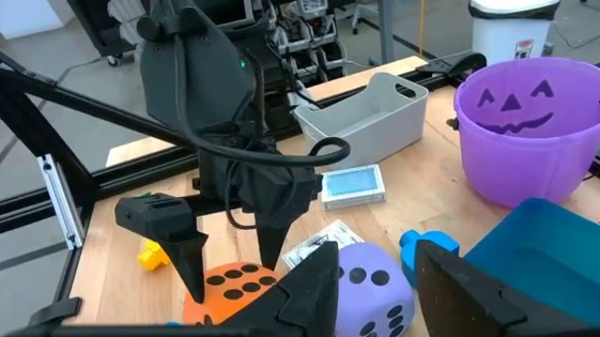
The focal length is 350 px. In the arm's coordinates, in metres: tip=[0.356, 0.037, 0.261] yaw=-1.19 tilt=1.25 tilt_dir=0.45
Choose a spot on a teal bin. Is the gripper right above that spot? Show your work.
Teal bin: pixel (565, 257)
Going straight down, the gripper lands: below the picture
Error right in the picture ≈ 0.188 m
Error up in the picture ≈ 0.176 m
Picture right, in the arm's axes = (cos(yaw), sin(yaw)) = (cos(-1.19), sin(-1.19)) = (0.372, -0.928)
Picture up, in the arm's axes = (-sin(yaw), cos(yaw)) = (0.928, 0.372)
Move = error right × picture right + error up × picture up = 0.188 × (0.372, -0.928) + 0.176 × (0.928, 0.372) = (0.233, -0.109) m
New position = tip + move = (0.356, 0.037) + (0.233, -0.109) = (0.589, -0.072) m
Distance to move = √(0.233² + (-0.109)²) = 0.257 m
Lined up (within 0.02 m)? 0.257 ≥ 0.02, so no
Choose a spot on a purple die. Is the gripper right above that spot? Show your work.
Purple die: pixel (367, 294)
Going straight down, the gripper lands: below the picture
Error right in the picture ≈ -0.025 m
Error up in the picture ≈ 0.105 m
Picture right, in the arm's axes = (cos(yaw), sin(yaw)) = (cos(-1.19), sin(-1.19)) = (0.372, -0.928)
Picture up, in the arm's axes = (-sin(yaw), cos(yaw)) = (0.928, 0.372)
Move = error right × picture right + error up × picture up = -0.025 × (0.372, -0.928) + 0.105 × (0.928, 0.372) = (0.088, 0.062) m
New position = tip + move = (0.356, 0.037) + (0.088, 0.062) = (0.444, 0.099) m
Distance to move = √(0.088² + 0.062²) = 0.108 m
Lined up (within 0.02 m)? 0.108 ≥ 0.02, so no
